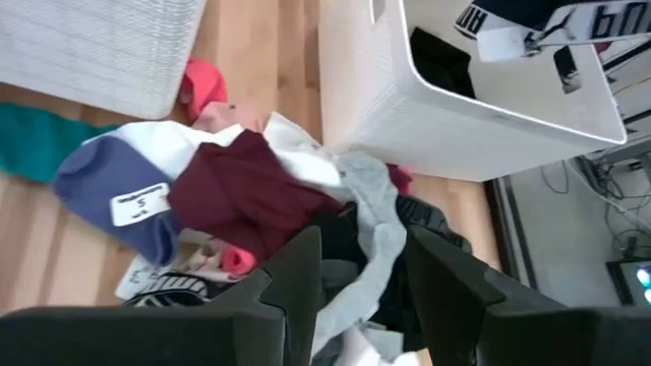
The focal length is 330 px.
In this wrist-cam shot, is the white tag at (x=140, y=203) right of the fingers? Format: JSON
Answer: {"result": false}
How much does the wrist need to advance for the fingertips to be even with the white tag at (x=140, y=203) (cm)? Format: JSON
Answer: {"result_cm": 18.4}
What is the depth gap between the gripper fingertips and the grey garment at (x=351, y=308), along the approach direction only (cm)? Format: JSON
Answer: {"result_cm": 13.0}
